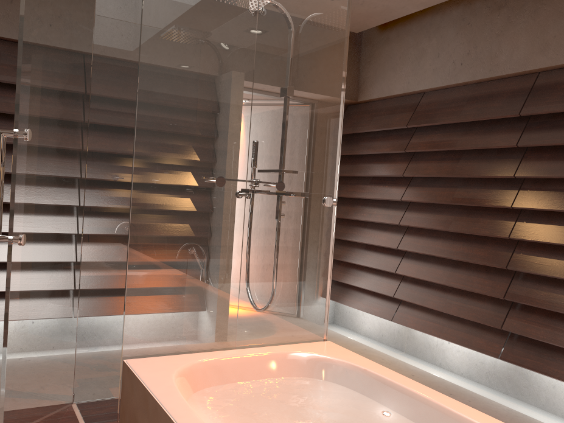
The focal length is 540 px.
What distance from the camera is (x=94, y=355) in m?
2.75

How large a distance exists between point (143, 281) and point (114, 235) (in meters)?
0.89

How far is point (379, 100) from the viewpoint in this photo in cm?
471

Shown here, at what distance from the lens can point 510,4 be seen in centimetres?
351

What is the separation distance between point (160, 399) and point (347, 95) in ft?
12.1

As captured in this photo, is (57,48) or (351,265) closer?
(57,48)

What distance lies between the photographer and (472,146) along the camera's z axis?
3.63 meters

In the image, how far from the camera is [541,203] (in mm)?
3189

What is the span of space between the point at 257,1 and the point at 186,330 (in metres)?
1.30

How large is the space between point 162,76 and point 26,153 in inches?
21.7

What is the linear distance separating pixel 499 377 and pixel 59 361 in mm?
2723

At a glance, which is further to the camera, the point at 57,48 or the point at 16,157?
the point at 57,48

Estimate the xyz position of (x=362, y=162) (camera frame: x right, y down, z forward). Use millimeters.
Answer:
(705, -424, 4714)

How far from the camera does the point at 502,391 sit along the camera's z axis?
11.6 feet

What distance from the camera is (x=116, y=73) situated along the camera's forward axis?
272 cm

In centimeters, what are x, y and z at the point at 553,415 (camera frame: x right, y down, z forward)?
(161, 121, 322)

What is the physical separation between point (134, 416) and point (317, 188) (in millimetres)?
1141

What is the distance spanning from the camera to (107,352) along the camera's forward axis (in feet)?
9.13

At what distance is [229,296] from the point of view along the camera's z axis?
213 cm

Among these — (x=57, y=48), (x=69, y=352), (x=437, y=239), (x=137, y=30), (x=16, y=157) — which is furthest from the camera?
(x=437, y=239)

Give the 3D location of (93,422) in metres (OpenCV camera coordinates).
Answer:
(-0.88, 0.99, 2.51)

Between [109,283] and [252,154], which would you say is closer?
[252,154]

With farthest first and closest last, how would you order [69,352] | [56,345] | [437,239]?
[437,239]
[69,352]
[56,345]
